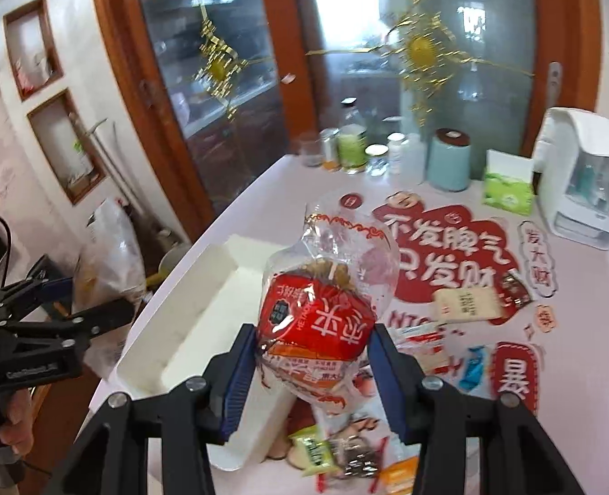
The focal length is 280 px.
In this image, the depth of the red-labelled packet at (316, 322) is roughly 10.3cm.
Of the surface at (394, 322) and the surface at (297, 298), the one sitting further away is the surface at (394, 322).
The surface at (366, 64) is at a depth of 58.2cm.
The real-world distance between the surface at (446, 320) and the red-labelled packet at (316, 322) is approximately 35.5cm.
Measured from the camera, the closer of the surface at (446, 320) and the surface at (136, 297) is the surface at (136, 297).
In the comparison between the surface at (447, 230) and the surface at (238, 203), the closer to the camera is the surface at (447, 230).
